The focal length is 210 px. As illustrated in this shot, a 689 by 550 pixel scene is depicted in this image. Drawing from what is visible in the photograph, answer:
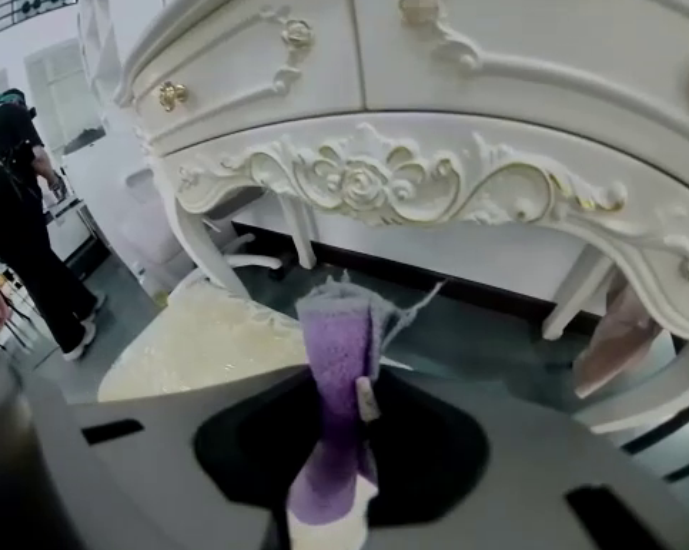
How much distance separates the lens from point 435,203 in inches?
5.30

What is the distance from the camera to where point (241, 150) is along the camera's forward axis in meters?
0.182

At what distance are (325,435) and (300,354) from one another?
0.354ft

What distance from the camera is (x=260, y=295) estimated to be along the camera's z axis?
86.9 cm

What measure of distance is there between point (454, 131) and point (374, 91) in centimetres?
5.6

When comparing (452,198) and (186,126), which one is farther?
(186,126)

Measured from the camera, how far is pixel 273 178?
0.621 feet

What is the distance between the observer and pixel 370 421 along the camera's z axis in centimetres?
9.0

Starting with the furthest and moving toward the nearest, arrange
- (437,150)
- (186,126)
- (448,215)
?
(186,126) > (448,215) > (437,150)

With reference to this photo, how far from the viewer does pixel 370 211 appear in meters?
0.165

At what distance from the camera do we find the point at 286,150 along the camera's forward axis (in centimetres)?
16.3

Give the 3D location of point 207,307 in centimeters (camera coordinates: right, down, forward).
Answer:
(-17.9, 4.4, 25.4)

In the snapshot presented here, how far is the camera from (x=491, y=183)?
106mm

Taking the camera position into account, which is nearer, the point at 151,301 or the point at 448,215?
the point at 448,215

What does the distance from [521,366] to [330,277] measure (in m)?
0.753

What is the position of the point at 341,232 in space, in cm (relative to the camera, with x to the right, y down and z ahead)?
(-1.1, -15.7, 79.1)

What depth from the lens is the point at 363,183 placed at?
0.468 ft

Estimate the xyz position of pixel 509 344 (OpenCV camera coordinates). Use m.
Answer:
(0.536, 0.232, 0.588)

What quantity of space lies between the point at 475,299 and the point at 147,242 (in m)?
1.027

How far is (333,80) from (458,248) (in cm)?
60.8

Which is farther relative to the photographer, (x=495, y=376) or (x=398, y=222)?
(x=495, y=376)

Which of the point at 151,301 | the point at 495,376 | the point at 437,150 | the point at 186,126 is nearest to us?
the point at 437,150
